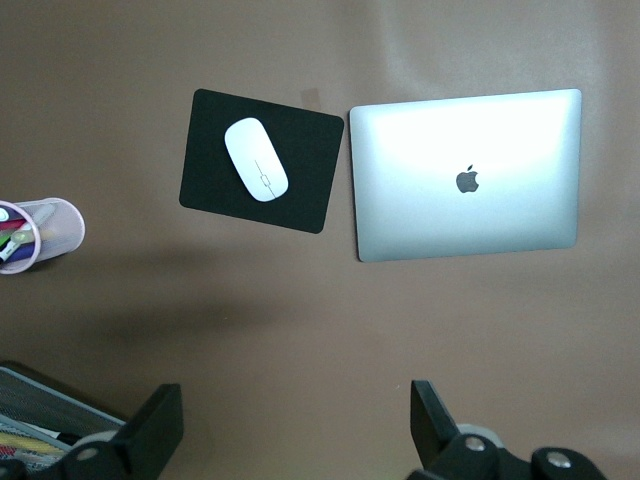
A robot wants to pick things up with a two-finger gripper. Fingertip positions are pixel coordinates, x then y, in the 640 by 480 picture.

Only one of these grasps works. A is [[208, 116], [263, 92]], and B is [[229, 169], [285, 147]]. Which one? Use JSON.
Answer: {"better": "B", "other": "misses"}

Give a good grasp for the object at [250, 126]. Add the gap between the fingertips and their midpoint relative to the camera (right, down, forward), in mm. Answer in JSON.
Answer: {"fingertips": [[233, 172], [283, 147]], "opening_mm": 76, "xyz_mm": [-88, -114, 525]}

